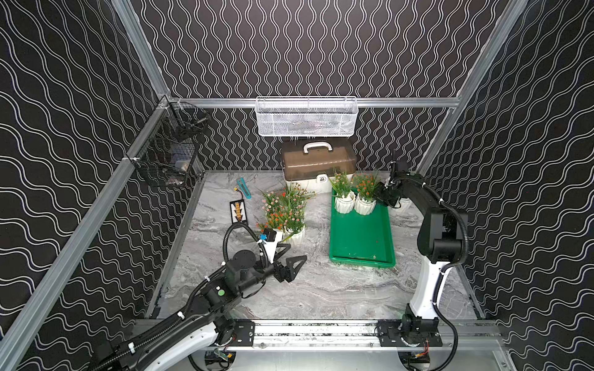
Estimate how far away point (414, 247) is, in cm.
96.4
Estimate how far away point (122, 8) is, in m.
0.696
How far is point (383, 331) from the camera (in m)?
0.756
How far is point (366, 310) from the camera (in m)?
0.807
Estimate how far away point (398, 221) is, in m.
1.037
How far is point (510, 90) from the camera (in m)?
0.729
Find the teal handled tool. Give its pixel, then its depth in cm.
(247, 192), 112.8 cm
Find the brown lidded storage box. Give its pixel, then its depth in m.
(311, 162), 0.968 m
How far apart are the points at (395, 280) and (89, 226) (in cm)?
96.0
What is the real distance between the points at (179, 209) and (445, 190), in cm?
123.0
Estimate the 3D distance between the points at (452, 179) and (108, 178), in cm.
126.4
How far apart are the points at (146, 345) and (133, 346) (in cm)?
2.2
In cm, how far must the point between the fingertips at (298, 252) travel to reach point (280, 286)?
22.1
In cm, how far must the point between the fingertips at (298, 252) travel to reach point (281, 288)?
22.2
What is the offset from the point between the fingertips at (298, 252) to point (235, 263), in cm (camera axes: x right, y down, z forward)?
-15.0, -1.3, -16.7
